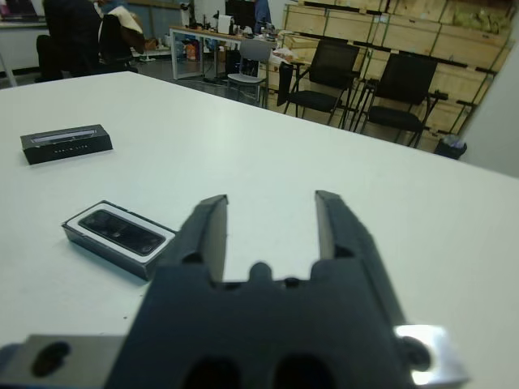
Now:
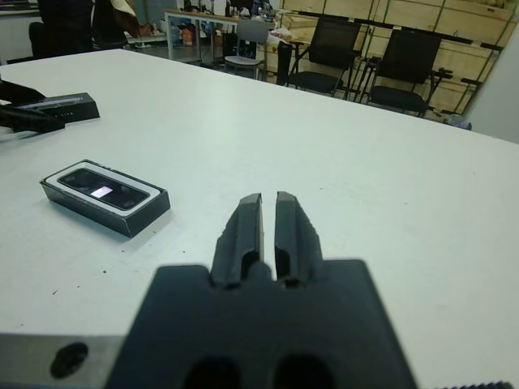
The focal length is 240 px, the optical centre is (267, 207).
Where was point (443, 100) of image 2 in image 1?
[439, 121]
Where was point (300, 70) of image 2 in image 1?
[300, 89]
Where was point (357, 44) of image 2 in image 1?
[356, 66]
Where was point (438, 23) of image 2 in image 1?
[434, 48]
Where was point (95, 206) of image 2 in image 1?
[116, 252]
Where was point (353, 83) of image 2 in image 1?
[351, 102]
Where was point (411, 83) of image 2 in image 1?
[408, 104]
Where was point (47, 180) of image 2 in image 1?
[68, 223]
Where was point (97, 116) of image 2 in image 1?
[110, 148]
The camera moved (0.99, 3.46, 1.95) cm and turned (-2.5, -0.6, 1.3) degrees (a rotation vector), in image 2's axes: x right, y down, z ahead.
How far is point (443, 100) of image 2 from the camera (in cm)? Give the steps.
Match in image 1: (439, 121)
Lens distortion: small
Corrected for the turn = (439, 121) rotated by (2.5, 0.6, -1.3) degrees = (444, 104)
Disparity in y = 104 - 100 = 4 px, too small to triangulate
Estimated depth ≈ 234.1 cm
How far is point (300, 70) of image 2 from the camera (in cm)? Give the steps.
Match in image 1: (300, 89)
Lens distortion: small
Corrected for the turn = (300, 89) rotated by (2.5, 0.6, -1.3) degrees = (300, 75)
Disparity in y = 75 - 70 = 5 px, too small to triangulate
Estimated depth ≈ 250.3 cm
